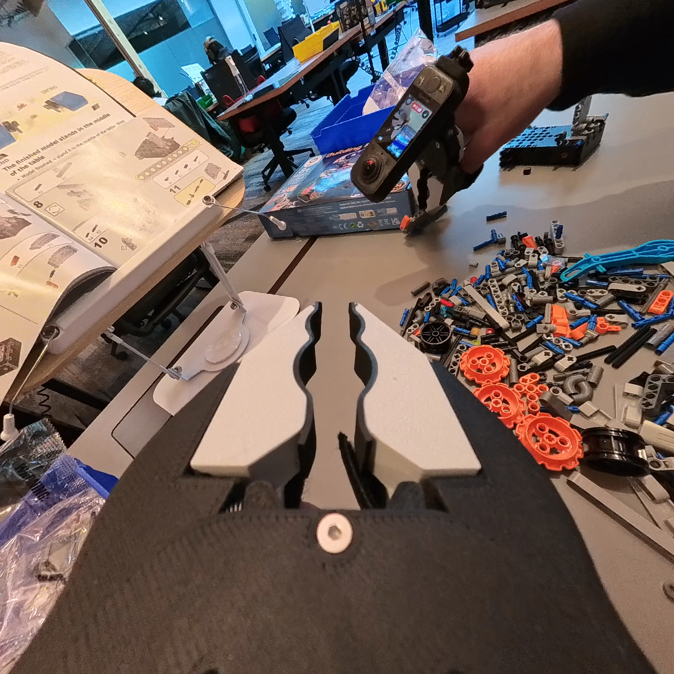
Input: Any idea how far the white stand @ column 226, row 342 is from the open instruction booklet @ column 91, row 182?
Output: about 23cm
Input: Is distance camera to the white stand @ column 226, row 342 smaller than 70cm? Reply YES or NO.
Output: YES
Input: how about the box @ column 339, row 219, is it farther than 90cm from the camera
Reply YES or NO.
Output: NO
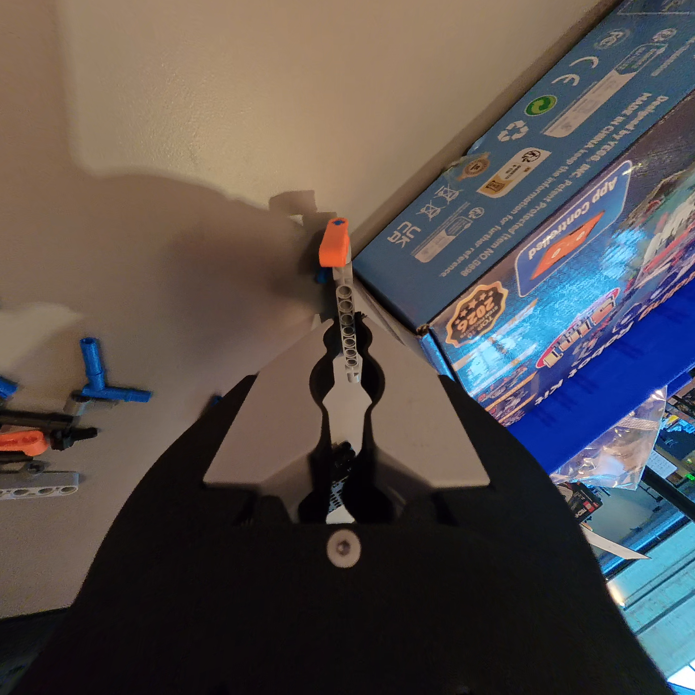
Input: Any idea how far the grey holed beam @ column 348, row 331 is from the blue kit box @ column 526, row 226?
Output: about 8cm
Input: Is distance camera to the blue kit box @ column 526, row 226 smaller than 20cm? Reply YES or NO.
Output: YES
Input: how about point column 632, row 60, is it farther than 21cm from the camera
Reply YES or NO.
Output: NO
